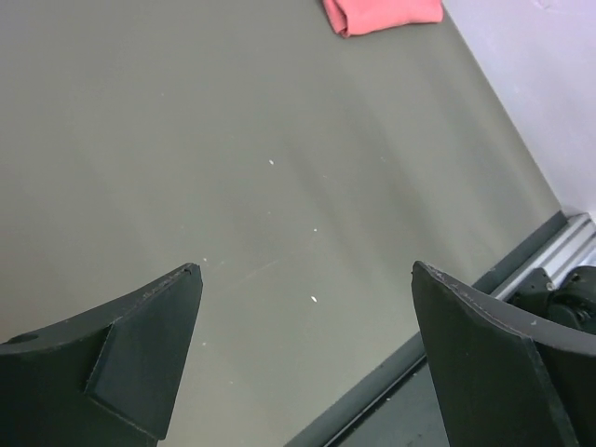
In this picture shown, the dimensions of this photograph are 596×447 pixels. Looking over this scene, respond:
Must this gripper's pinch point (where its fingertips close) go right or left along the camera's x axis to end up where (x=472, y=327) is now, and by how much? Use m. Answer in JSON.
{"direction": "right", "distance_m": 0.043}

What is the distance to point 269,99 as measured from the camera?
0.508 metres

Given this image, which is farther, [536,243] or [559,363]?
[536,243]

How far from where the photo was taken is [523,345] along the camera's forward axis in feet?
0.236

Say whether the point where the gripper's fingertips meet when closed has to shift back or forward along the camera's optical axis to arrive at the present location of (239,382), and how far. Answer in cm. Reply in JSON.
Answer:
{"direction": "forward", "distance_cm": 25.1}

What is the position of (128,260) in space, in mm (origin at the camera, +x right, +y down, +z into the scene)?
(-186, 39, 388)

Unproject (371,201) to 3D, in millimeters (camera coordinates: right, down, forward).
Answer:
(100, -33, 532)

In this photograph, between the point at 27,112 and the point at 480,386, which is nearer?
the point at 480,386

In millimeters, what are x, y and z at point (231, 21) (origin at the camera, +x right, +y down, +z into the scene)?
(-102, -290, 517)

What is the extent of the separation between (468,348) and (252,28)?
1.804 feet

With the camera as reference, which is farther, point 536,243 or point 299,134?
point 536,243

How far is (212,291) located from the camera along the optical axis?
1.356ft

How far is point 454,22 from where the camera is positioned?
0.729 metres

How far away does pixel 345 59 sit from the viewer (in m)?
0.584

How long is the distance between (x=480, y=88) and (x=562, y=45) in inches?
5.74

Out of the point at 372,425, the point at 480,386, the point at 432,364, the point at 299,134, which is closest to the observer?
the point at 480,386

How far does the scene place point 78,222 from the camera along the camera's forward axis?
0.378 m

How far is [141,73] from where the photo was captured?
0.445 metres

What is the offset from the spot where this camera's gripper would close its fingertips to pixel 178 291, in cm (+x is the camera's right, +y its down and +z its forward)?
(-4.3, 0.4, -2.6)

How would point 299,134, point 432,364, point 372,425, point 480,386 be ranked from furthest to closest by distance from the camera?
1. point 299,134
2. point 372,425
3. point 432,364
4. point 480,386

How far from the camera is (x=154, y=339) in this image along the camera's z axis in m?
0.105

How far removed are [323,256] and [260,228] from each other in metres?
0.092

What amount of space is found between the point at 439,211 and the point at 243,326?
35.7 centimetres

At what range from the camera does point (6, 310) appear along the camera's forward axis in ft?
1.103

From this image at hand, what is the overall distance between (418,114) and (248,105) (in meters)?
0.301

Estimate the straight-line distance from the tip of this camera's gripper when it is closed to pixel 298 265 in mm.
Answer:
315

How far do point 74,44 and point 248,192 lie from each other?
26.5 cm
